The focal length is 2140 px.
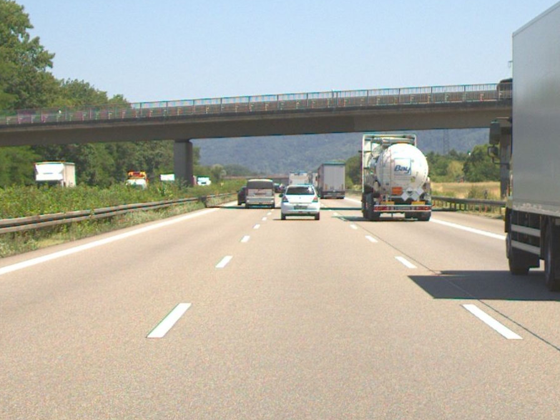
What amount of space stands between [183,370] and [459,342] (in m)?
3.89

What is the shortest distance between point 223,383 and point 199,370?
1117mm

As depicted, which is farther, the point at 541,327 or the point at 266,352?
the point at 541,327

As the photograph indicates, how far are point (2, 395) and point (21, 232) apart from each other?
107ft

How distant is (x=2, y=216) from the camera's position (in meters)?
45.3

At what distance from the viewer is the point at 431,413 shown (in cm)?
1408

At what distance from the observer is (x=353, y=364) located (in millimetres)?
17777

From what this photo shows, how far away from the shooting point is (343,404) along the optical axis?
48.0 feet

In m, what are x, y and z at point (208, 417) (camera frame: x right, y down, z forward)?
(-0.46, 1.33, 13.75)

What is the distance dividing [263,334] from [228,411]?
6.62 meters

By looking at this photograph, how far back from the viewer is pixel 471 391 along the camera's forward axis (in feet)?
50.8

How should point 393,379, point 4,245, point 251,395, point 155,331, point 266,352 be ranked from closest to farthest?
point 251,395, point 393,379, point 266,352, point 155,331, point 4,245

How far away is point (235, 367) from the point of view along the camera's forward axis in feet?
57.0

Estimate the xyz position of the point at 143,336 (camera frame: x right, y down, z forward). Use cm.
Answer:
(-131, 120, 2064)

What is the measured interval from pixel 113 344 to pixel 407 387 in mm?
4531

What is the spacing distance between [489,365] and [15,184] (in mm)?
39427

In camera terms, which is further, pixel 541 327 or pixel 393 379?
pixel 541 327

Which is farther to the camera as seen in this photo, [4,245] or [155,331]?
[4,245]

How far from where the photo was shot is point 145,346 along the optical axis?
64.2 ft

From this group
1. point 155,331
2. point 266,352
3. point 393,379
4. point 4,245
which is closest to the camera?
point 393,379

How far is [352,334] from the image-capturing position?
20883 mm

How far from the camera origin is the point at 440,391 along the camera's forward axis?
15446 mm

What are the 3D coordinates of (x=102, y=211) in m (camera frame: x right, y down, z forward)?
(-5.37, 0.06, 64.63)
